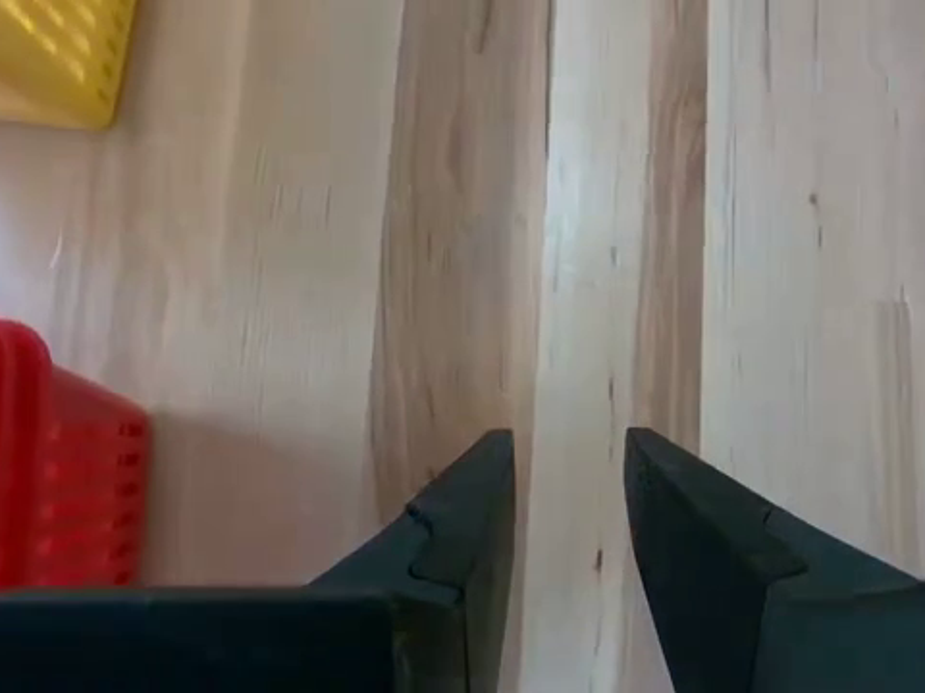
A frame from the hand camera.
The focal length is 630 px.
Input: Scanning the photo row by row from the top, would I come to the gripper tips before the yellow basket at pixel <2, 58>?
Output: No.
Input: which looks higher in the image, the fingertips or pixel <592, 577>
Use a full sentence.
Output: In the image, the fingertips appear higher than pixel <592, 577>.
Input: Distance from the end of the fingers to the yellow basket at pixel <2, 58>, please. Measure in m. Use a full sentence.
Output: Distance from the claw tips to the yellow basket at pixel <2, 58> is estimated at 0.149 metres.
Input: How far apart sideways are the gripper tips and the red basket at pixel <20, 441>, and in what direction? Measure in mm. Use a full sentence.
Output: The left/right gap between the gripper fingers and the red basket at pixel <20, 441> measures 95 millimetres to the left.
